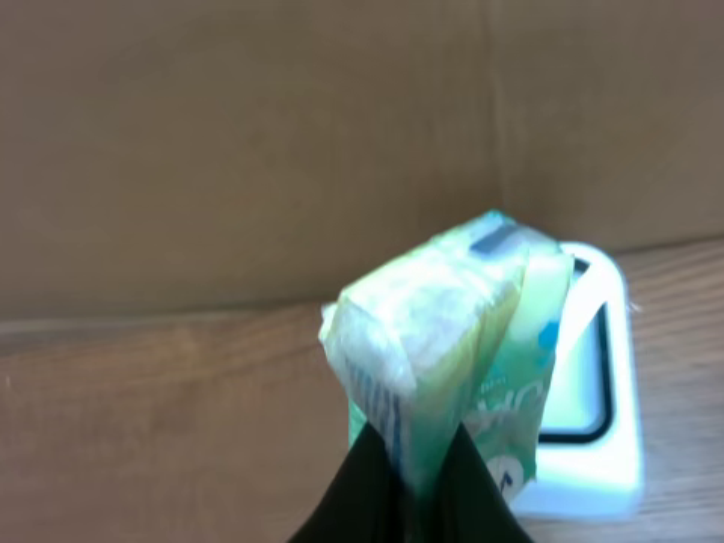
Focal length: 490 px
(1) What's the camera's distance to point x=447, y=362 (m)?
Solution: I'd estimate 0.076 meters.
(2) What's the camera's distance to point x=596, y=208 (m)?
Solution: I'd estimate 0.271 meters.
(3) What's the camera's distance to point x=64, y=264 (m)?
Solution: I'd estimate 0.353 meters.
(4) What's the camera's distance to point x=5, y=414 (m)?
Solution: I'd estimate 0.408 meters.
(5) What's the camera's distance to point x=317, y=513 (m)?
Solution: I'd estimate 0.061 meters.
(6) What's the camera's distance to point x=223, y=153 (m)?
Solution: I'd estimate 0.245 meters.
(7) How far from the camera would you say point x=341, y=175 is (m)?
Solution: Approximately 0.256 meters.
